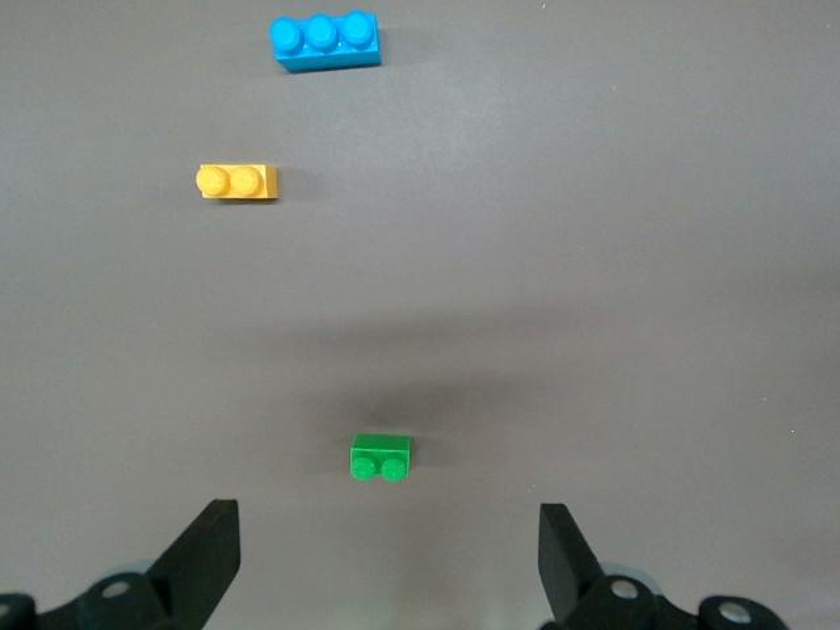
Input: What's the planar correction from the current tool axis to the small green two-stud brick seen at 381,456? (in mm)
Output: Left by 36 millimetres, then down by 113 millimetres
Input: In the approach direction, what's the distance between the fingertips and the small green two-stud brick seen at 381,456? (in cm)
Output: 36.5 centimetres
